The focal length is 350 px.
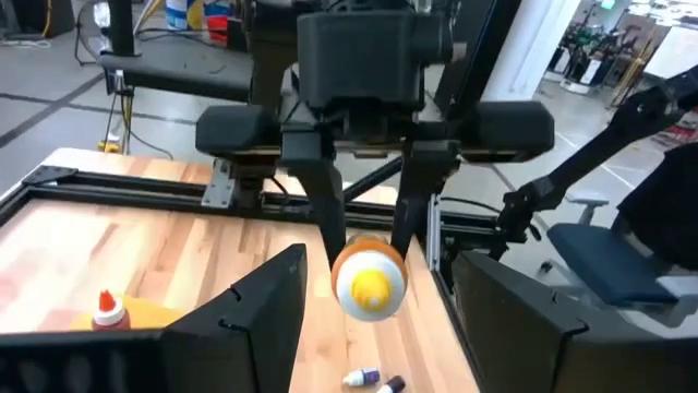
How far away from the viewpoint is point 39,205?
60.0cm

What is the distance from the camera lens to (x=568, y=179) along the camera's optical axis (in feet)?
2.344

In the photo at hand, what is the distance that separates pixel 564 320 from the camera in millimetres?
64

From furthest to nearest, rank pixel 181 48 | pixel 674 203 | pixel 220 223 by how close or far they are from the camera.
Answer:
pixel 674 203, pixel 181 48, pixel 220 223

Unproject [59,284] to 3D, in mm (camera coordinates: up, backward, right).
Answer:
(-118, -490, -411)

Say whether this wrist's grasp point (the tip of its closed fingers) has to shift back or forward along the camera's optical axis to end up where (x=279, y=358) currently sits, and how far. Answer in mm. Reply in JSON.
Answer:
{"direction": "back", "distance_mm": 31}

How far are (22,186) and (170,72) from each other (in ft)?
1.335

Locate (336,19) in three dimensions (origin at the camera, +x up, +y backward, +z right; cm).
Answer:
(7.0, -13.6, -0.6)

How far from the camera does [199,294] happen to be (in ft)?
1.736

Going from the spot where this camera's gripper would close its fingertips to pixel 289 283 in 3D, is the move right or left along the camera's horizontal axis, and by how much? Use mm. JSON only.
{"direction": "left", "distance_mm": 25}

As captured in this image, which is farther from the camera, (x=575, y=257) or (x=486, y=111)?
(x=575, y=257)

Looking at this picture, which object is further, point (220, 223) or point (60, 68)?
point (60, 68)

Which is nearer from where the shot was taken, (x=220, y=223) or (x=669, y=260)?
(x=220, y=223)

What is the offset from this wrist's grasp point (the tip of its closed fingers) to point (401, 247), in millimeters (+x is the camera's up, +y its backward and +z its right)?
(-7, -85, 17)

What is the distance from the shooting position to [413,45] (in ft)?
0.439

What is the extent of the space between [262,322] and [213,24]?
129.5 centimetres

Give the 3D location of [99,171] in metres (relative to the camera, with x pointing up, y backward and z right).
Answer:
(0.056, -0.704, -0.508)

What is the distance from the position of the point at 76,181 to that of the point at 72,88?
2806 mm

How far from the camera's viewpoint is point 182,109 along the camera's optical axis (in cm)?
301.4

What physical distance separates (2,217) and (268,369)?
0.718 metres

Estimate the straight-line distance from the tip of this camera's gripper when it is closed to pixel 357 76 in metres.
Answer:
0.077

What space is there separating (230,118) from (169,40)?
1.053 meters

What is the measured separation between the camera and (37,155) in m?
2.061

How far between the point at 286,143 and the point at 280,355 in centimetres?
13.0

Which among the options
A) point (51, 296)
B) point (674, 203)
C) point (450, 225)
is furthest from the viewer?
point (674, 203)

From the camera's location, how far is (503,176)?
318.3cm

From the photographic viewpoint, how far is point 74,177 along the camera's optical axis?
65.5 centimetres
